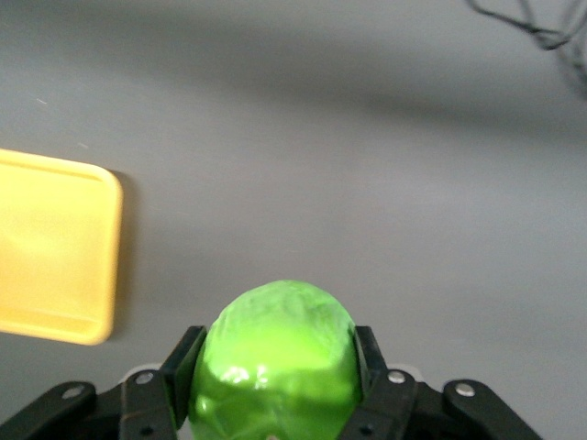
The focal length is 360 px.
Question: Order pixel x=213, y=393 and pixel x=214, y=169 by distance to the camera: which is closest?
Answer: pixel x=213, y=393

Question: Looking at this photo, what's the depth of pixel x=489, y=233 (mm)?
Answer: 511 mm

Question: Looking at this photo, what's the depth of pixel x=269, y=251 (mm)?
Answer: 520 mm

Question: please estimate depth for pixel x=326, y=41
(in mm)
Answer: 479 mm

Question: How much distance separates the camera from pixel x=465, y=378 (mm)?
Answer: 543 mm

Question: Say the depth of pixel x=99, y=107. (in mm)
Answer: 495 mm

